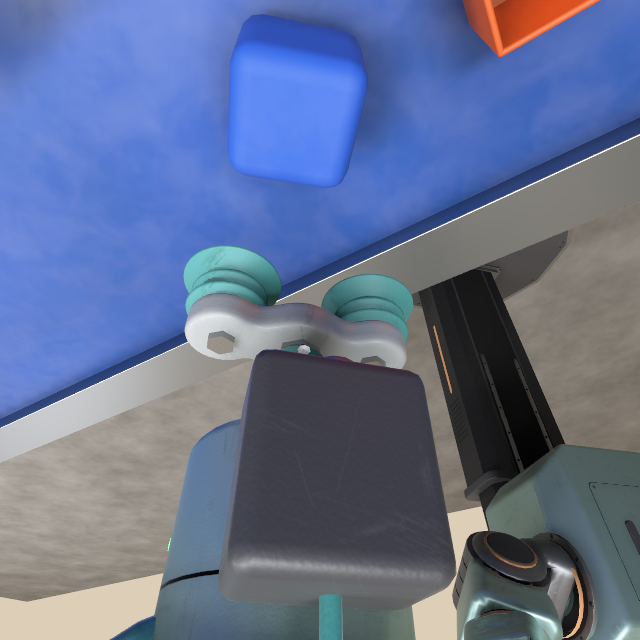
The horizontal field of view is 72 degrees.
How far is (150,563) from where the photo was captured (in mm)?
4441

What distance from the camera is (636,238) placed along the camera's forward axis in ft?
5.16

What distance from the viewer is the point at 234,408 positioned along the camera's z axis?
234.5cm

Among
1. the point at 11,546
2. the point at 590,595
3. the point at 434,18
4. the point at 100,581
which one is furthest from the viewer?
the point at 100,581

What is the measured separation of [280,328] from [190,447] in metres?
2.75

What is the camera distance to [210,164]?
0.38 meters

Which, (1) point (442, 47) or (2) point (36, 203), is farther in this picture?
(2) point (36, 203)

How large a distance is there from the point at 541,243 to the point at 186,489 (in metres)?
1.37

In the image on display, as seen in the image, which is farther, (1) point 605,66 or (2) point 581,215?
(2) point 581,215

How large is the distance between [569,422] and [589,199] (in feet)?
8.35

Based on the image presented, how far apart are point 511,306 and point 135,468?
96.78 inches

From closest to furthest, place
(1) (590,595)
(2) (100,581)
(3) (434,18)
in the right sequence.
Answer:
(3) (434,18) < (1) (590,595) < (2) (100,581)

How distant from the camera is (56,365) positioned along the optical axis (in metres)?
0.58

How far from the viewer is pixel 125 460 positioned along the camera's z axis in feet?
9.06

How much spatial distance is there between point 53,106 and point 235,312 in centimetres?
32.9

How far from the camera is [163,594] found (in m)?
0.08

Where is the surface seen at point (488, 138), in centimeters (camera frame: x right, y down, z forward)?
(14.2, -15.3, 37.1)

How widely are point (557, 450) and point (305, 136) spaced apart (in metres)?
0.62

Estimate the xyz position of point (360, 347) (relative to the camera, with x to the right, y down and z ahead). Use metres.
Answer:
(0.013, 0.008, 0.136)

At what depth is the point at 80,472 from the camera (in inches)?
113.20

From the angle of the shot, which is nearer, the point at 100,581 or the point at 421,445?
the point at 421,445

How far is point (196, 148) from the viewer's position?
37.2 cm

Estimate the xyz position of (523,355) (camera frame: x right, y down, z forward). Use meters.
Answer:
(0.506, 0.088, 1.094)
